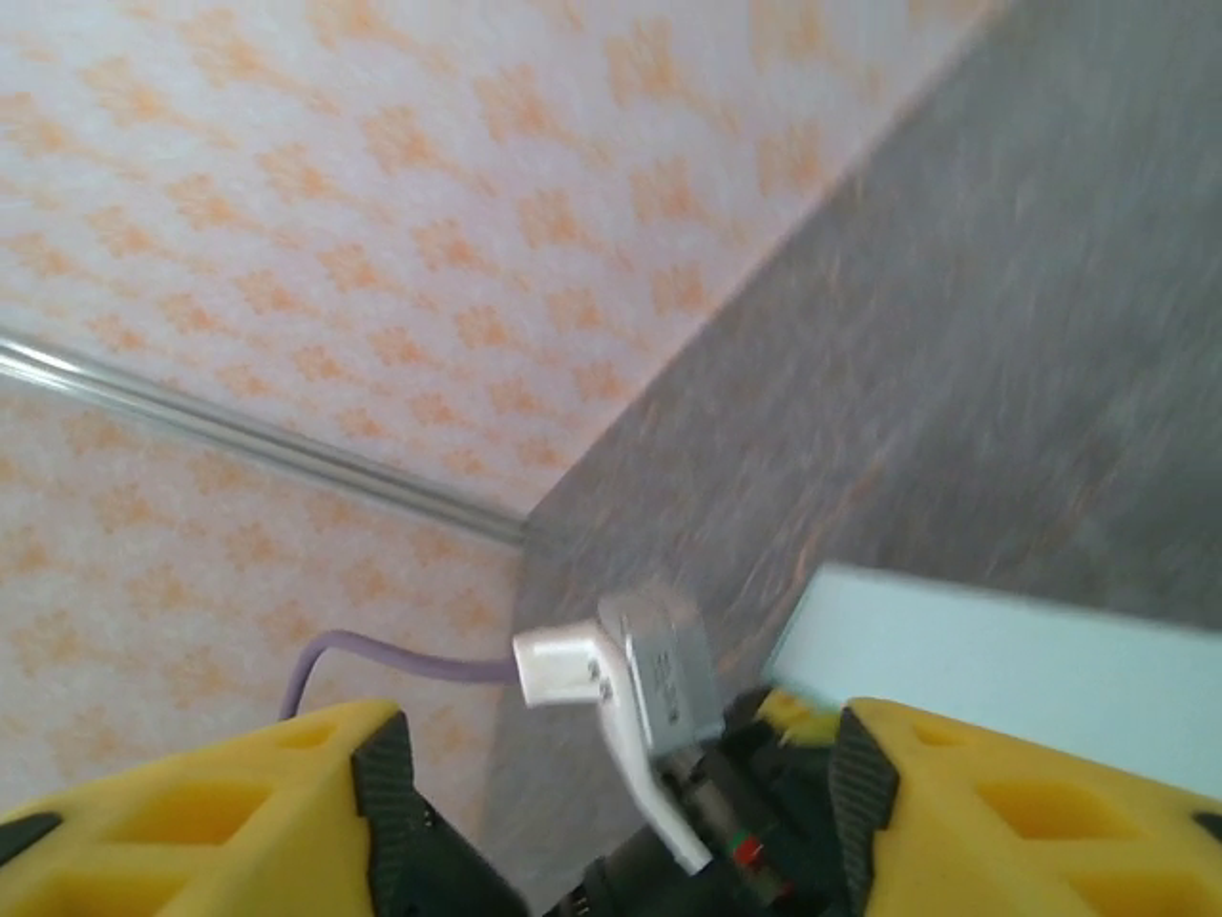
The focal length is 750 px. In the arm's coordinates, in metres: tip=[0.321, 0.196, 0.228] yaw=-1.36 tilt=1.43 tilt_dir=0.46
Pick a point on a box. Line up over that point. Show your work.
Box: at (1012, 660)
Where the gripper would land: right of the picture
Gap right in the picture ≈ 0.000 m
Gap up in the picture ≈ 0.039 m
Picture right, in the arm's axes = (cos(yaw), sin(yaw)) = (cos(-1.36), sin(-1.36)) = (0.209, -0.978)
Picture up, in the arm's axes = (-sin(yaw), cos(yaw)) = (0.978, 0.209)
Move = gap right * picture right + gap up * picture up = 0.000 * (0.209, -0.978) + 0.039 * (0.978, 0.209) = (0.038, 0.008) m
Target = tip + move = (0.321, 0.196) + (0.038, 0.008) = (0.359, 0.204) m
Length of the move = sqrt(0.038^2 + 0.008^2) = 0.039 m
Already lined up (within 0.02 m)? 0.039 >= 0.02, so no
